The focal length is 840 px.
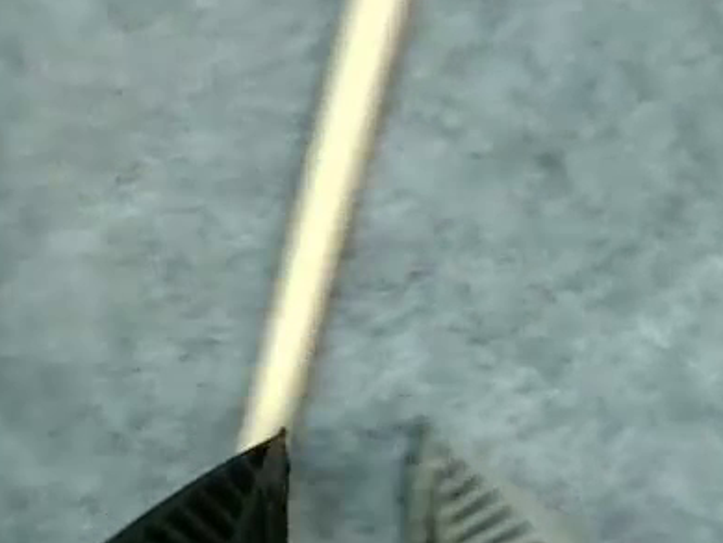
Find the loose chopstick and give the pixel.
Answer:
(334, 171)

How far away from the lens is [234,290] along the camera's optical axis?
10.8 centimetres

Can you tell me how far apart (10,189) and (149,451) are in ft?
0.132

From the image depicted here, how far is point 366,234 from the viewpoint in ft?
0.337

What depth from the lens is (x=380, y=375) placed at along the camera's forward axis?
0.354 feet

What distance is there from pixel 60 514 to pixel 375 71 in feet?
0.263

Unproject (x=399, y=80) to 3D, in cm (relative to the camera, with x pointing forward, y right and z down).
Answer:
(9.7, 0.4, -2.1)

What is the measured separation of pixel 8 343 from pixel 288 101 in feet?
0.174

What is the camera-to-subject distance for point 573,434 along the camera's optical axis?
0.349 feet

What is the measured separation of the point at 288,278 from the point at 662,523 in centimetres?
5.7

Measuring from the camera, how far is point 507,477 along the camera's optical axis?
0.109 metres

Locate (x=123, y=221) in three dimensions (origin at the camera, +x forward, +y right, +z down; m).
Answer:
(0.107, -0.031, -0.006)

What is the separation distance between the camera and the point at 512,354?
104 mm

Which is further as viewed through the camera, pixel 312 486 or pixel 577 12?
pixel 312 486

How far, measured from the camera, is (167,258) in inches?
4.24

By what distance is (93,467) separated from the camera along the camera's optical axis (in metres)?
0.119
